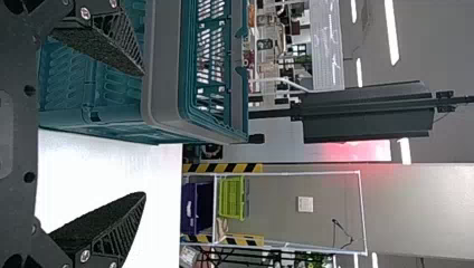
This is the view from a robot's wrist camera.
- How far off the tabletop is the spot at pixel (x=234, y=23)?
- It's 20cm up.
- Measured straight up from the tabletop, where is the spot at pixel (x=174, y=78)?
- Its height is 23cm.
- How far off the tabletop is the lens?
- The camera is at 37cm.
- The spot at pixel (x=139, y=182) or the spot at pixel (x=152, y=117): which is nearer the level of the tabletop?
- It's the spot at pixel (x=139, y=182).
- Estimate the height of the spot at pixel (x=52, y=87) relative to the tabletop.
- Its height is 3cm.
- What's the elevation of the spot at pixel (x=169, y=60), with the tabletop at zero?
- It's 22cm up.
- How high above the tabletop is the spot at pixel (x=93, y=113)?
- Its height is 11cm.
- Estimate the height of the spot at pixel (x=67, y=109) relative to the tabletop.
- Its height is 7cm.
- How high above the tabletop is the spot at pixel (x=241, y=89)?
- Its height is 22cm.
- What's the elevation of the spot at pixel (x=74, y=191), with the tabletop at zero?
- Its height is 0cm.
